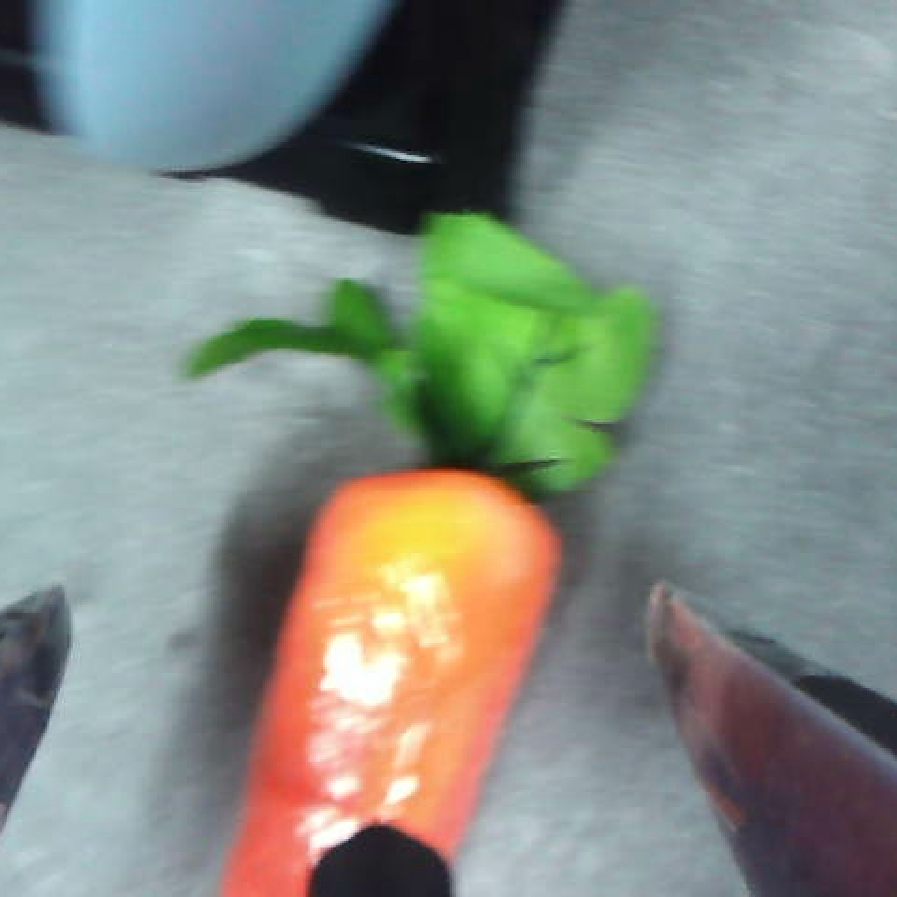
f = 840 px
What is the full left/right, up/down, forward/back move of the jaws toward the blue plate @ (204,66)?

It's 0.019 m to the left, 0.078 m up and 0.006 m back.

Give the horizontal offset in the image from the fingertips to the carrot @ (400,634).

0.005 m to the right, more or less.

